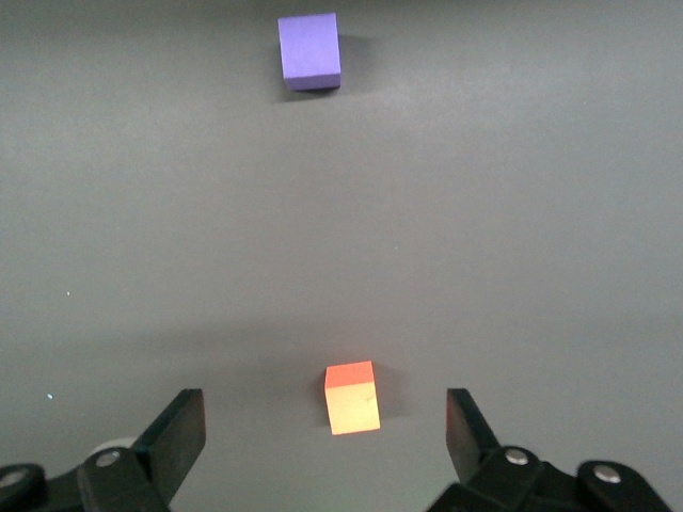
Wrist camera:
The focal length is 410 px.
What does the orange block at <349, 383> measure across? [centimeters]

about 6.0cm

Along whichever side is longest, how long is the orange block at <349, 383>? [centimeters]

about 8.4cm

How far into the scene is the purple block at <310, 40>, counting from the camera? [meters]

about 0.434m

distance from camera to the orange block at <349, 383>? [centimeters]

about 50.5cm

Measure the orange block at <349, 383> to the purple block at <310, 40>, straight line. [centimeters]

about 39.3cm

